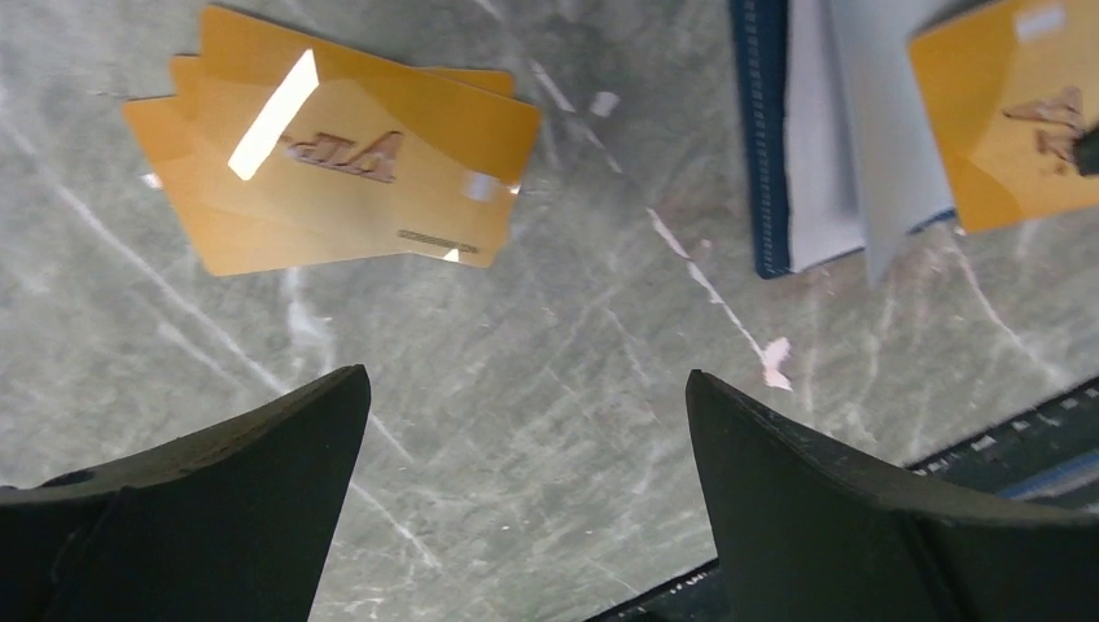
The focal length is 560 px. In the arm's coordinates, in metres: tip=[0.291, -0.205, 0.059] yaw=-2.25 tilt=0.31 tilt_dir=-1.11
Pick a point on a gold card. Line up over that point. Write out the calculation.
Gold card: at (360, 149)
Going straight down, the gripper lands at: (511, 282)
Error right in the picture: about -0.041 m
Error up in the picture: about 0.048 m
Picture right, in the arm's axes = (cos(yaw), sin(yaw)) = (cos(-2.25), sin(-2.25)) = (-0.628, -0.778)
Picture up, in the arm's axes = (-sin(yaw), cos(yaw)) = (0.778, -0.628)
Move = error right * picture right + error up * picture up = -0.041 * (-0.628, -0.778) + 0.048 * (0.778, -0.628) = (0.063, 0.002) m
New position = tip + move = (0.291, -0.205) + (0.063, 0.002) = (0.354, -0.203) m
Length of the move = sqrt(0.063^2 + 0.002^2) = 0.063 m
Already lined up (within 0.02 m)? 0.063 >= 0.02, so no
